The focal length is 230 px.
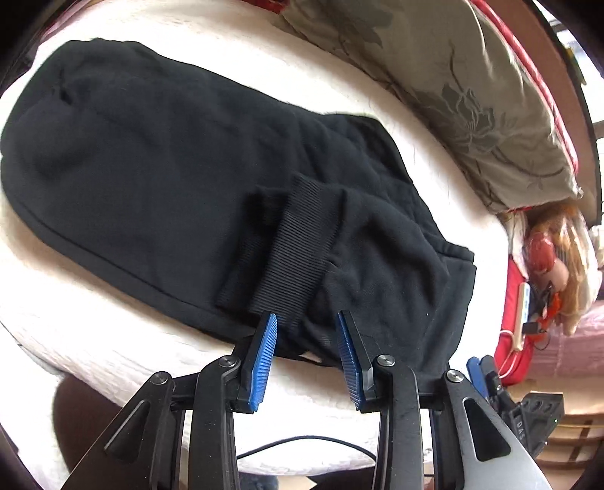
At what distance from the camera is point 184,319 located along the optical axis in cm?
16.4

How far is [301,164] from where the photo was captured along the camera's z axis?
0.678 feet

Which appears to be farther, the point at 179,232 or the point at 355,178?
the point at 355,178

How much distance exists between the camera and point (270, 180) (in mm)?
196

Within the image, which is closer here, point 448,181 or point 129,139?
point 129,139

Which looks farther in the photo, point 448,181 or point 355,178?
point 448,181

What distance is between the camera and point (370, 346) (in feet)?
0.284

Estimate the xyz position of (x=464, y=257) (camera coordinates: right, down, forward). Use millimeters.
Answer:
(240, 4, 290)

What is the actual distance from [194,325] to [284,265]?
0.091m

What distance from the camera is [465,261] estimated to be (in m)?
0.288

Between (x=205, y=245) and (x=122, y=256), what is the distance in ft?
0.235

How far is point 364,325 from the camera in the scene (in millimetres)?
183

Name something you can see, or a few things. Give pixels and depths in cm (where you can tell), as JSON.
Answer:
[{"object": "black sweatpants", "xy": [159, 158], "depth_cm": 15.5}, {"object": "ribbed cuff", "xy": [298, 245], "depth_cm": 16.4}, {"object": "power strip", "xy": [523, 320]}]

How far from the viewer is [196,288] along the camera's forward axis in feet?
0.552

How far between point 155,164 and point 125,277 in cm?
9.5

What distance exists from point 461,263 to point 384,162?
0.605 feet

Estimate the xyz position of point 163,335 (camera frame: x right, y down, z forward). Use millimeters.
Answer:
(-117, 68, 160)

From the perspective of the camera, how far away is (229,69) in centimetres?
20.3
